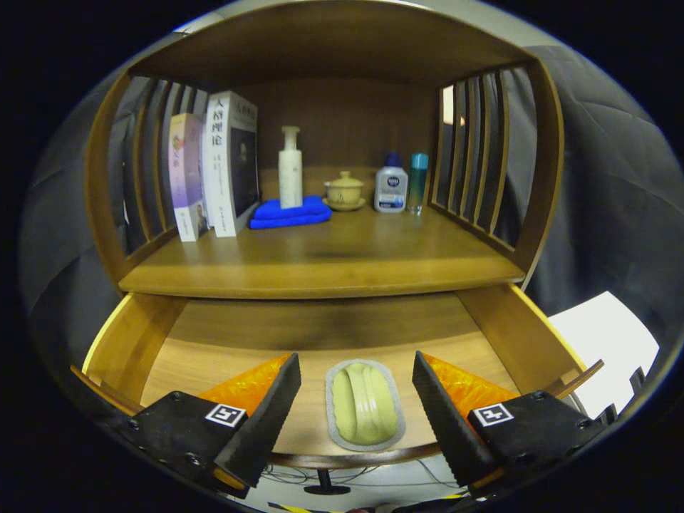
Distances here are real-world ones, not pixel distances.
The direct distance between point (377, 270) and point (280, 142) works out to 0.38m.
In this image, the depth of point (262, 254) is roughly 0.27m.
The distance from the camera to point (298, 173) comes out to 0.38m.
